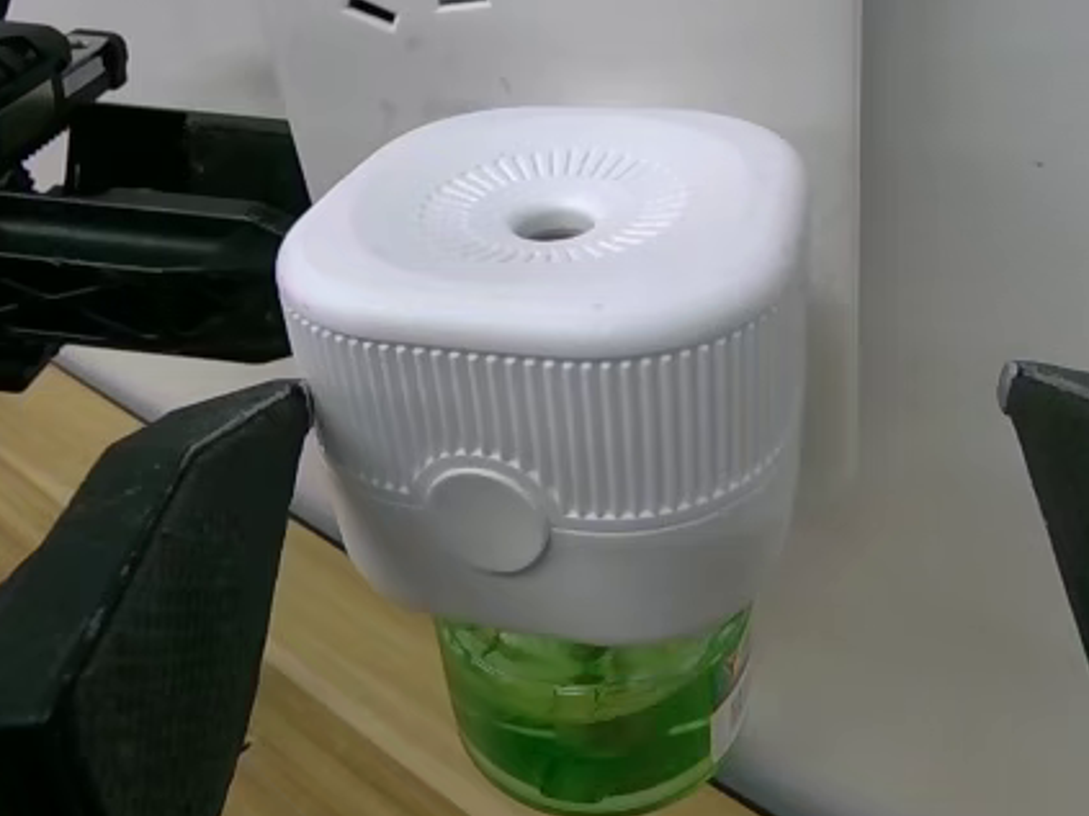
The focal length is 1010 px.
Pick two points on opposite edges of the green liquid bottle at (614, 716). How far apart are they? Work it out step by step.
Real size ≈ 4.0 cm
Endpoints: (457, 722), (740, 712)
Size in pixels = sqrt((740 - 457)^2 + (722 - 712)^2) = 283 px
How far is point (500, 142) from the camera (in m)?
0.121
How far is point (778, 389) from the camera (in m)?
0.100
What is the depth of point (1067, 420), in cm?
9.2
